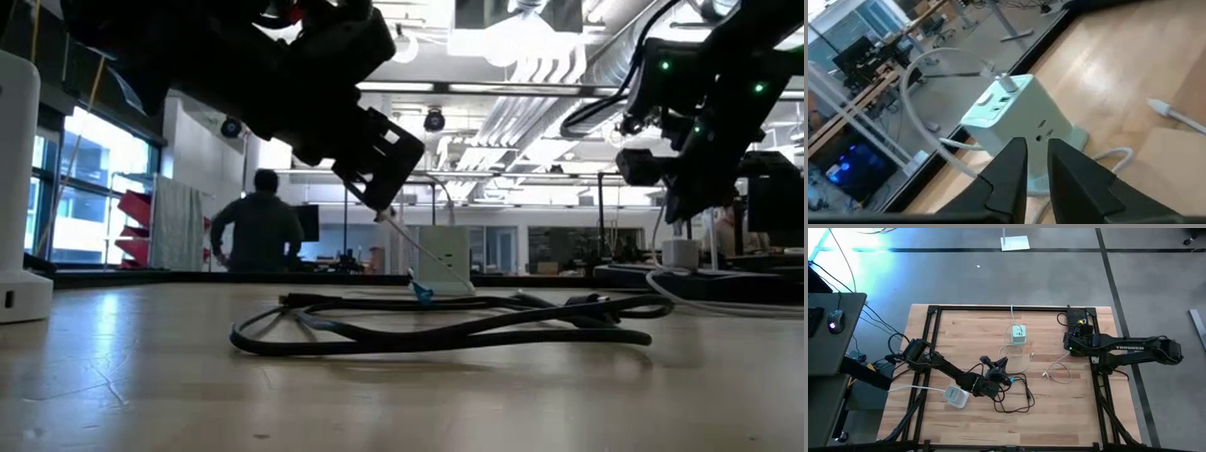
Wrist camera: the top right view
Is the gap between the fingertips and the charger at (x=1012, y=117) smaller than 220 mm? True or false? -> true
